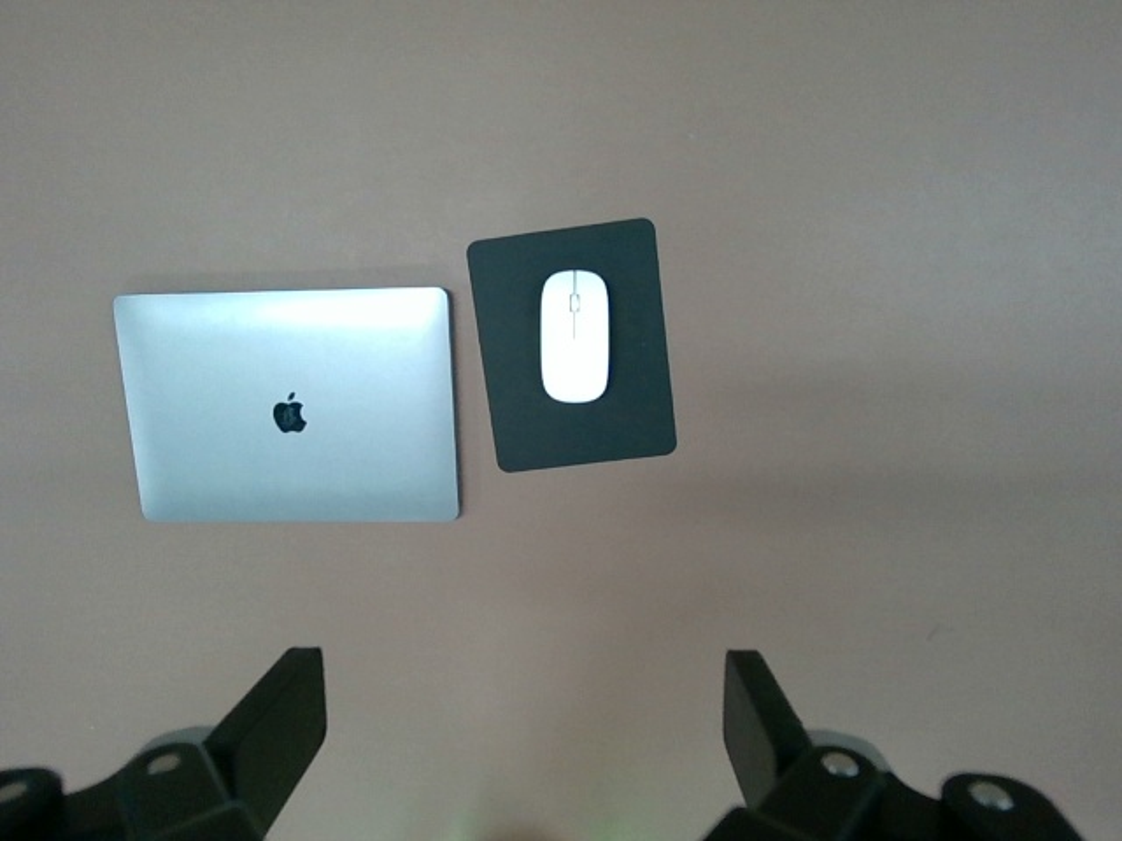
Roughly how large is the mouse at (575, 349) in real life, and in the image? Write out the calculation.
Real size ≈ 11.3 cm
Edge pixels: (575, 270), (575, 402)
Size in pixels = 402 − 270 = 132 px
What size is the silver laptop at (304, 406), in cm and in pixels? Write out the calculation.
Real size ≈ 30.4 cm
Edge pixels: (129, 411), (453, 403)
Size in pixels = √((453 − 129)² + (411 − 403)²) = 324 px
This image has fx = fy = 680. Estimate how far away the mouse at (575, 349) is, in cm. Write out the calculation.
Distance from the camera = focal length × real size / size in pixels = 680 × 11.3 / 132 = 58.2 cm
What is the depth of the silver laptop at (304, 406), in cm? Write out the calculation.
Distance from the camera = focal length × real size / size in pixels = 680 × 30.4 / 324 = 63.8 cm
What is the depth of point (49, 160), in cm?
59.1
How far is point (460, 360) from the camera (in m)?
0.610
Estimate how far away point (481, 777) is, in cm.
68.7
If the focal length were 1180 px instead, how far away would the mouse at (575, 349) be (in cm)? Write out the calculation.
Distance from the camera = focal length × real size / size in pixels = 1180 × 11.3 / 132 = 101.0 cm
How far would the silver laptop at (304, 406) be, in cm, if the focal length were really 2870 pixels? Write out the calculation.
Distance from the camera = focal length × real size / size in pixels = 2870 × 30.4 / 324 = 269.3 cm
